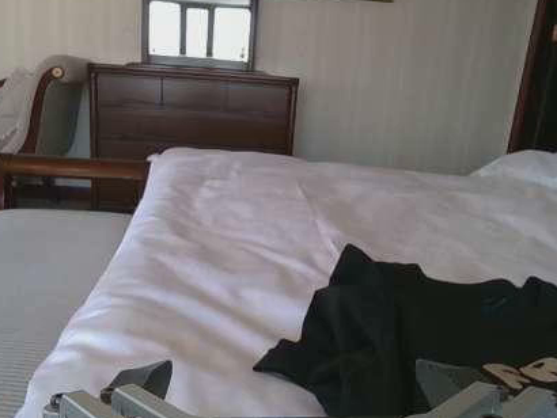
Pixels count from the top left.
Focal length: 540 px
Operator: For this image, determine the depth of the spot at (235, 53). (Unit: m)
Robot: 3.41
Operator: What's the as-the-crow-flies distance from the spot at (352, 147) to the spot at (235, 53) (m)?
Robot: 0.97
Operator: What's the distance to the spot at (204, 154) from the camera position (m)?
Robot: 1.52
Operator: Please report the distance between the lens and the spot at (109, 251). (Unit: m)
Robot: 1.20
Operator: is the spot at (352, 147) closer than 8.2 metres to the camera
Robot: yes
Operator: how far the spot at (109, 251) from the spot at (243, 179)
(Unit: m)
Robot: 0.35
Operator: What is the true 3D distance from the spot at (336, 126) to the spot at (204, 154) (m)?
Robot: 2.21
